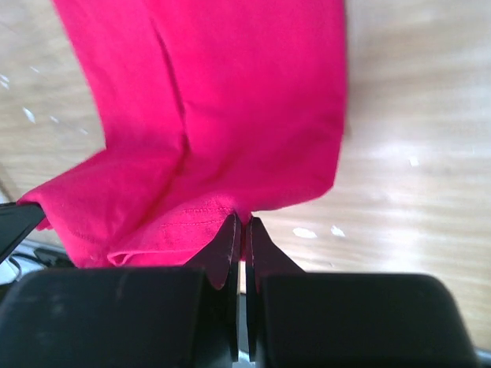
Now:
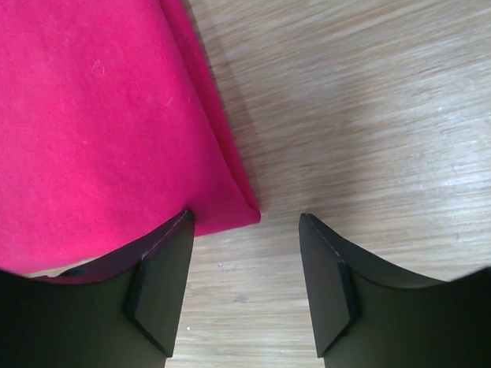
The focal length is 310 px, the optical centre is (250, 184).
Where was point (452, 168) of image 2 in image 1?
out of view
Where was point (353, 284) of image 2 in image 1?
on the gripper
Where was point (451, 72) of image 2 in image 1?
out of view
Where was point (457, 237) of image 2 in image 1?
out of view
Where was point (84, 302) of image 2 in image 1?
on the gripper
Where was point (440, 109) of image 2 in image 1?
out of view
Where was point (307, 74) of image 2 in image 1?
out of view
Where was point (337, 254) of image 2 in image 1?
on the gripper
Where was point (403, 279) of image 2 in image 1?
on the gripper
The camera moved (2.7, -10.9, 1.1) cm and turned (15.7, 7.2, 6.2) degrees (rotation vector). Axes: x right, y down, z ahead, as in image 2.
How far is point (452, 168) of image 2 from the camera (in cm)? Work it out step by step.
Match in image 1: out of view, so can't triangulate
Depth by eye ≈ 12.6 cm
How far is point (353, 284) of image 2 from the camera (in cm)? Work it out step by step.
Match in image 1: it moves with the camera, so can't triangulate
Depth by eye ≈ 7.4 cm
